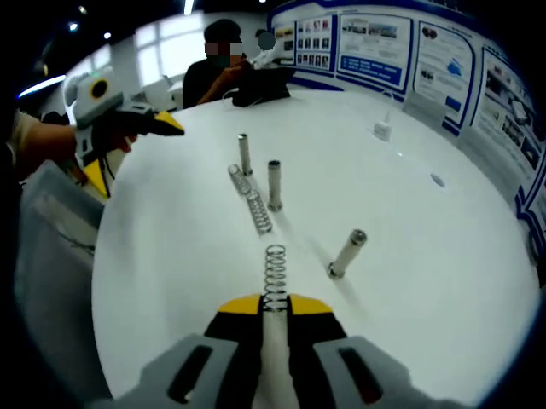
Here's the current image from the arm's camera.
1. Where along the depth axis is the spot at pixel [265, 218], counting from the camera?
186 mm
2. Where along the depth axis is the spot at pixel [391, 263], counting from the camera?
150 mm
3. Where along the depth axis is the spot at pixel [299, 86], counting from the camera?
3002 mm
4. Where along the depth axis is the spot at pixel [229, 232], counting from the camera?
178 mm
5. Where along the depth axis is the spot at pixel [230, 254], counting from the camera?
161 mm
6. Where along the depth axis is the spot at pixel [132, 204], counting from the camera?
205 mm
